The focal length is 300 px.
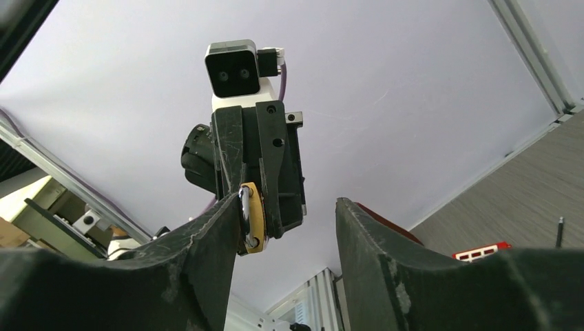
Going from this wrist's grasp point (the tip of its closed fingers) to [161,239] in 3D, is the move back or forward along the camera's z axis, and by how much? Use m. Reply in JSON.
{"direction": "back", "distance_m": 0.060}

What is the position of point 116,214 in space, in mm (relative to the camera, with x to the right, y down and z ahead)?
(-473, 128, 787)

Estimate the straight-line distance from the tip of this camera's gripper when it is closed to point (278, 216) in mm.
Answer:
31

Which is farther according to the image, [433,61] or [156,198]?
[156,198]

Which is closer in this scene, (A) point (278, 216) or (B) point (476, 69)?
(A) point (278, 216)

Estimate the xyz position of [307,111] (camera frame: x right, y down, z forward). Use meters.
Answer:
(0.033, -0.133, 0.719)

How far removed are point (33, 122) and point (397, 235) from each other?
3.047 feet

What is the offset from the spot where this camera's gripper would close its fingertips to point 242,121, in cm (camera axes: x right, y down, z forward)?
(-3.7, -5.2, 8.2)

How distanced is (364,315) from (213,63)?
22.0 cm

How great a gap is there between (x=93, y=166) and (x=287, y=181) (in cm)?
73.9

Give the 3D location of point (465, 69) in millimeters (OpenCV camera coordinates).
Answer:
(399, -226, 688)

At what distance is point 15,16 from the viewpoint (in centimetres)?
62.9

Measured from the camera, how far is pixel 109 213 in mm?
782

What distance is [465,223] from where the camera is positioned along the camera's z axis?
0.65m

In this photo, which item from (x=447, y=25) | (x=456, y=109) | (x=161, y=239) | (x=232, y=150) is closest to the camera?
(x=161, y=239)

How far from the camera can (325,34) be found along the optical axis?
0.66 metres

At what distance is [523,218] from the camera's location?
22.13 inches

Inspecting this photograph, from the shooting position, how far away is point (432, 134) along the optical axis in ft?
2.44

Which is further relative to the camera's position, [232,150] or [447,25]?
[447,25]

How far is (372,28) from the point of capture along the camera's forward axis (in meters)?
0.66

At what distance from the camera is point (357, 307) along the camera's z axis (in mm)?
91

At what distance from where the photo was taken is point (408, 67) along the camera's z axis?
26.96 inches

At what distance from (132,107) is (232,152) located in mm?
617

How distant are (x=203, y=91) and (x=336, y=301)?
2.051 feet

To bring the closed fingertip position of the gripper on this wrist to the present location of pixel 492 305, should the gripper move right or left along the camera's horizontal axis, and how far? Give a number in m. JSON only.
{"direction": "right", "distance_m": 0.027}

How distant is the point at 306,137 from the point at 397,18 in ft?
1.09

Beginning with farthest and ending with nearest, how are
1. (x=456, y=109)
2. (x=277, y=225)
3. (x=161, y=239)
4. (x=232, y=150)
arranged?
(x=456, y=109) → (x=232, y=150) → (x=277, y=225) → (x=161, y=239)
